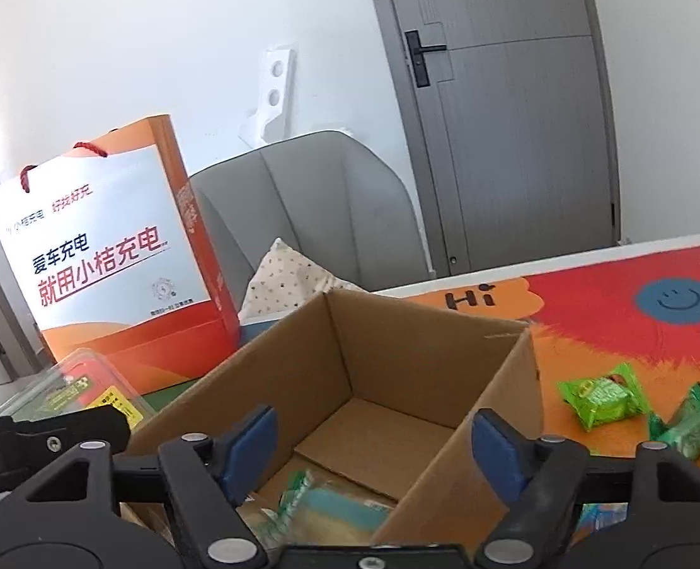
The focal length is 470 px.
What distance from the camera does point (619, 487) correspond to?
0.077 m

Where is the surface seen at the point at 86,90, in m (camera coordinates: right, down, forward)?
(-1.254, -0.925, 1.841)

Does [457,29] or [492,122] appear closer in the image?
[457,29]

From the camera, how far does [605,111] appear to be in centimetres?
164.8

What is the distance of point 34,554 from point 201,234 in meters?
0.469

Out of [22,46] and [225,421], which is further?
[22,46]

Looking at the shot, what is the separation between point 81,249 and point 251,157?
1.989 ft

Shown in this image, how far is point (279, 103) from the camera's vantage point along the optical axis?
1746 mm

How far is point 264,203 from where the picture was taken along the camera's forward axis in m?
0.945

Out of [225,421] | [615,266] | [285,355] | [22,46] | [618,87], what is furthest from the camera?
[22,46]

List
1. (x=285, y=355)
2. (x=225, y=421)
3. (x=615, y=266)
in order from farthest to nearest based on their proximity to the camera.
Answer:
1. (x=615, y=266)
2. (x=285, y=355)
3. (x=225, y=421)

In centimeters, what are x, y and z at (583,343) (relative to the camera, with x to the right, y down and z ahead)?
(20.0, 5.0, 36.7)

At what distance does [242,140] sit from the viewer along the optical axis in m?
1.797

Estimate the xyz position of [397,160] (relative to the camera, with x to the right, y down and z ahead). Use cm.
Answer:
(19.3, -50.9, 187.7)

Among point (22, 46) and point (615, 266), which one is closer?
point (615, 266)

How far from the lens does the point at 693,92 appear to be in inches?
39.25

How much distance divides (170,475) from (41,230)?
1.394 feet

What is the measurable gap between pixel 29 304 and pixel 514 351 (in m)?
0.461

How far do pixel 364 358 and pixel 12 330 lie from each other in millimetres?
2849

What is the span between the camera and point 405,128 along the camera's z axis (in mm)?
1816

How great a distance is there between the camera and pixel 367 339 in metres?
0.332

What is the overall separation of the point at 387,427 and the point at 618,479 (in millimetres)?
263

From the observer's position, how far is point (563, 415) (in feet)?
0.985
